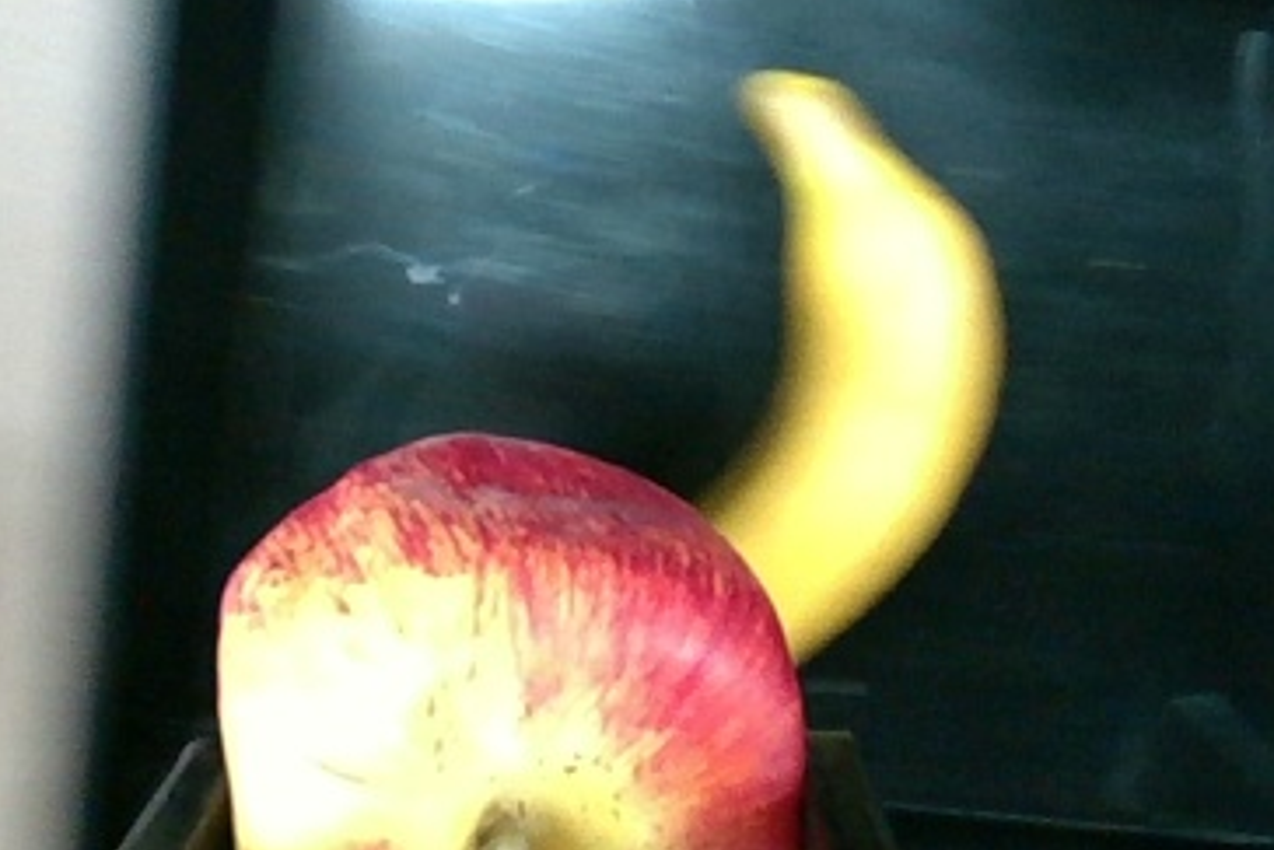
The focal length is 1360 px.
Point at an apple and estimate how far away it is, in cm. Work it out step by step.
Position in the image: (512, 715)
Endpoints: (229, 771), (803, 771)
Size in the image = 803 - 229 = 574 px
Real size ≈ 6.0 cm
Depth = focal length · real size / size in the image = 1360 · 6.0 / 574 = 14.2 cm
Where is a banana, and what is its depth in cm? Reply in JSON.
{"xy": [848, 480], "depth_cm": 30.1}
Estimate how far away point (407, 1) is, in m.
0.32
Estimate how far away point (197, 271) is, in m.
0.29
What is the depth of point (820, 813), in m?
0.14
